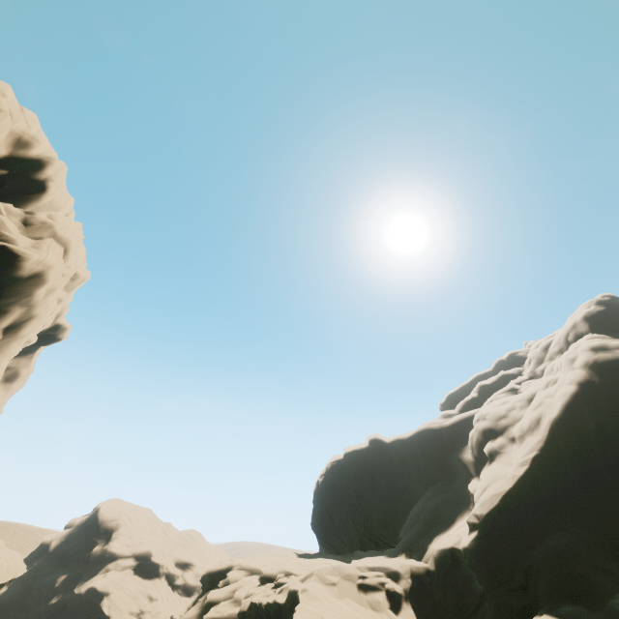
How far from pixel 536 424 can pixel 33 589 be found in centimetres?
9485

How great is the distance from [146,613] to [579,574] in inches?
2882

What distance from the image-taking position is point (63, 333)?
1507 inches

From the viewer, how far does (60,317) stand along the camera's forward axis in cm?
3634

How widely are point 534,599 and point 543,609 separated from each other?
1.52m

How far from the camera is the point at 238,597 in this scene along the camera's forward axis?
22.4 m

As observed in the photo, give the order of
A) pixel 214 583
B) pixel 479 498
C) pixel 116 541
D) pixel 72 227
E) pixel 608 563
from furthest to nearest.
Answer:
pixel 116 541
pixel 214 583
pixel 72 227
pixel 479 498
pixel 608 563

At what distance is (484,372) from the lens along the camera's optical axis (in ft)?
162

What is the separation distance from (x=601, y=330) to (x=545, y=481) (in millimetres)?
19628

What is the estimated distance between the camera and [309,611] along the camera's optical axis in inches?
561

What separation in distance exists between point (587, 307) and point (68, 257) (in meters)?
52.0

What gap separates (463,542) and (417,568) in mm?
4106

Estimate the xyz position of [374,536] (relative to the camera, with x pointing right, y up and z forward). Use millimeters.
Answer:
(7323, -25442, 34719)

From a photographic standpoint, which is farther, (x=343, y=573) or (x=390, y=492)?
(x=390, y=492)

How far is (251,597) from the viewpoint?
2058 centimetres

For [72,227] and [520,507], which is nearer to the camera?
[520,507]

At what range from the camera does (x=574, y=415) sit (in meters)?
20.8

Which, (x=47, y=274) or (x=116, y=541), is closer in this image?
(x=47, y=274)

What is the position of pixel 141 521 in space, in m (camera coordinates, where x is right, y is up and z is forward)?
(-42.70, -54.02, 78.75)

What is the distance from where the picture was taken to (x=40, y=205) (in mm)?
26266

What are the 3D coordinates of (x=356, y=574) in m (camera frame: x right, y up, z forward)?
(2.85, -16.09, 18.83)

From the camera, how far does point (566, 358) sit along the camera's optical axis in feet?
85.7

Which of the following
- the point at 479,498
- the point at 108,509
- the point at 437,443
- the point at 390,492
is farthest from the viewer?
the point at 108,509
